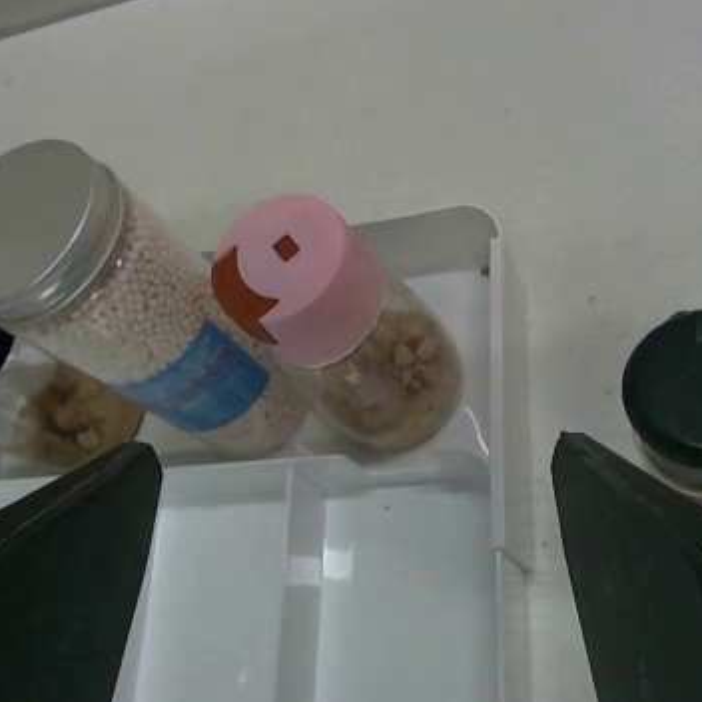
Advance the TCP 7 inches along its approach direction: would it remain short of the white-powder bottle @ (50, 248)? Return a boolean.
False
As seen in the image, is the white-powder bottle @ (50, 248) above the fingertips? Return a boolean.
True.
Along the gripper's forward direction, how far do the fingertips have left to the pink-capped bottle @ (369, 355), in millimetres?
Approx. 88 millimetres.
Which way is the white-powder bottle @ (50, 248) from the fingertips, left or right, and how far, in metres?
Close to 0.086 metres left.
